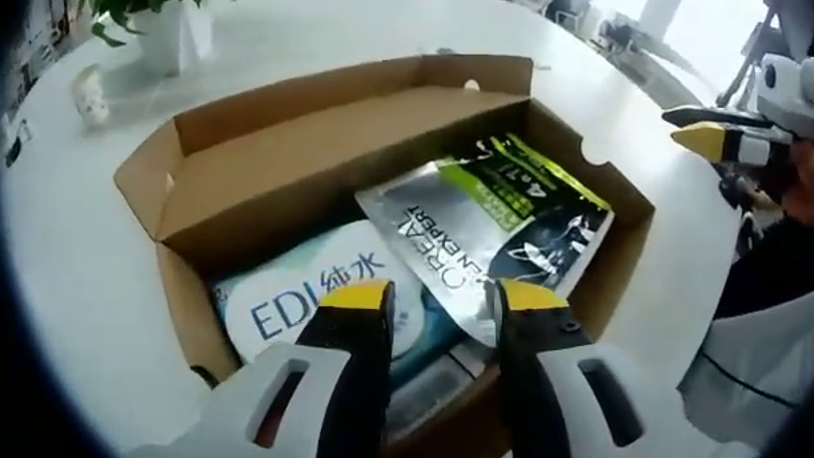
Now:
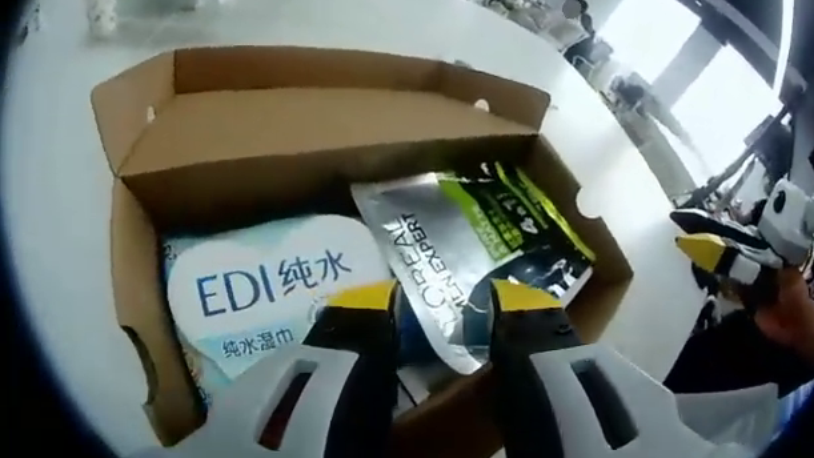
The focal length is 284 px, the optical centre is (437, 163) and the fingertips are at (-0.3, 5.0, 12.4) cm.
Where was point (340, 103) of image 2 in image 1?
[334, 122]
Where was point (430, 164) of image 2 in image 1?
[427, 155]
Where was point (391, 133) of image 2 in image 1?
[383, 137]
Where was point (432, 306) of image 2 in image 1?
[453, 287]
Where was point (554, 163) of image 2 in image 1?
[553, 122]
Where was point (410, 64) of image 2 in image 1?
[393, 66]
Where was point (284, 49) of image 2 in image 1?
[271, 87]
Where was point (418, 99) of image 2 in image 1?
[409, 96]
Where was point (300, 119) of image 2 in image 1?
[301, 146]
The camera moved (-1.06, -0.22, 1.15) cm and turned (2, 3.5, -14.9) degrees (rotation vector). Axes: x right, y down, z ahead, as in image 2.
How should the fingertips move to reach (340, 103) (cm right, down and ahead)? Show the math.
In image 1: (334, 122)
Lens distortion: too large to triangulate
Depth: about 20.5 cm
Right of the camera: about -7.4 cm
Down from the camera: about -4.6 cm
Offset = (right, down, depth) - fingertips = (-7.4, -4.6, 20.5) - (-0.3, 5.0, 12.4) = (-7.1, -9.6, 8.1) cm
Would the fingertips close on that exact spot? no
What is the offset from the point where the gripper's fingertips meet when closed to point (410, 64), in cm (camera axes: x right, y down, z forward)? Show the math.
In image 1: (393, 66)
Lens distortion: small
With the camera's turn undone = (393, 66) rotated by (-2, -3.5, 14.9) degrees = (401, 66)
Disparity in x = 401 - 410 = -9 px, too small to triangulate
Depth: about 30.3 cm
Right of the camera: about -3.0 cm
Down from the camera: about -11.0 cm
Offset = (right, down, depth) - fingertips = (-3.0, -11.0, 30.3) - (-0.3, 5.0, 12.4) = (-2.7, -16.0, 17.9) cm
Would the fingertips close on that exact spot? no
